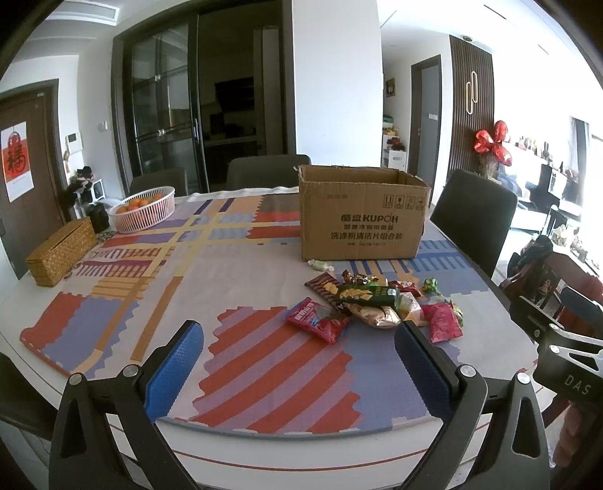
Operator: Length of the straight line joining the open brown cardboard box at (362, 215) and the pink packet at (441, 322)? Roughly is fine.
Robot: The distance separating the open brown cardboard box at (362, 215) and the pink packet at (441, 322) is roughly 8 in.
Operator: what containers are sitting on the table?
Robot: Cardboard box, white plastic basket, woven basket
Operator: Distance of the open brown cardboard box at (362, 215) from the lens? Roughly is fine.
Robot: The distance from the camera to the open brown cardboard box at (362, 215) is 15 in.
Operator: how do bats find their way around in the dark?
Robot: Most of them use echolocation, making high-pitched calls and listening for the echoes.
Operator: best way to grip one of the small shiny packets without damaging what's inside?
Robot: Pinch gently by the crimped edge
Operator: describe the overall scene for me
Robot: A home interior with a large table under a colorful patterned cloth, with a carton, a pile of wrapped snacks and a couple of baskets on it. Dark chairs stand around the table, and there are doors and a bright area with red balloons in the background. Two dark gripper arms reach in from the bottom of the frame.
